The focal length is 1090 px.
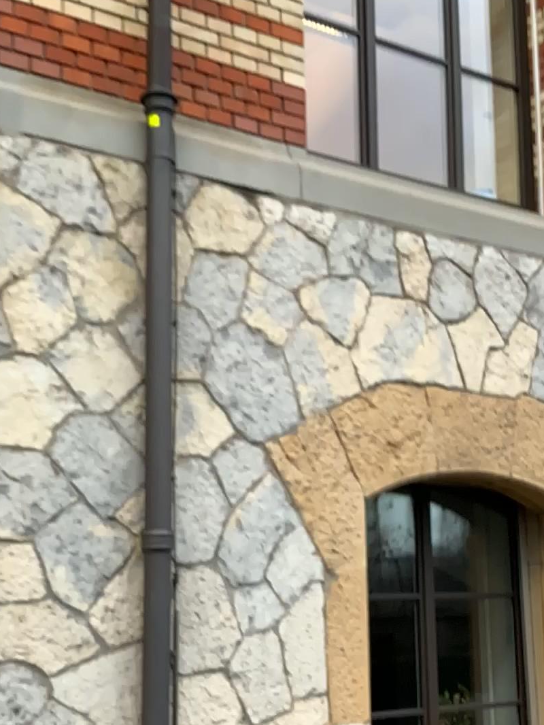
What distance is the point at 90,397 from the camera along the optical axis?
419 cm

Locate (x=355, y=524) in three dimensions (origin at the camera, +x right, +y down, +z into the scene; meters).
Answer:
(0.36, 0.71, 4.69)

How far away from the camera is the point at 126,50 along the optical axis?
470 centimetres

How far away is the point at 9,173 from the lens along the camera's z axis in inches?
165

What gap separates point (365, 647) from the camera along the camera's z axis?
478cm

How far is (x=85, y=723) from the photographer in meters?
3.92

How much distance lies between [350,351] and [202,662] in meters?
1.53

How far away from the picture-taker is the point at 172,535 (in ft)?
13.9

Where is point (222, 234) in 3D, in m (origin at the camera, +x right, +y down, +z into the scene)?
(-0.20, -0.54, 4.66)

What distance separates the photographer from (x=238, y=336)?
181 inches

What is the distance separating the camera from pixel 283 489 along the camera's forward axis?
14.9ft

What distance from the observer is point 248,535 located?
14.5ft

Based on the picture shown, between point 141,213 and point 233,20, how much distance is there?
121 centimetres

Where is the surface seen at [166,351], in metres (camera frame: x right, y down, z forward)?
(-0.42, -0.04, 4.38)
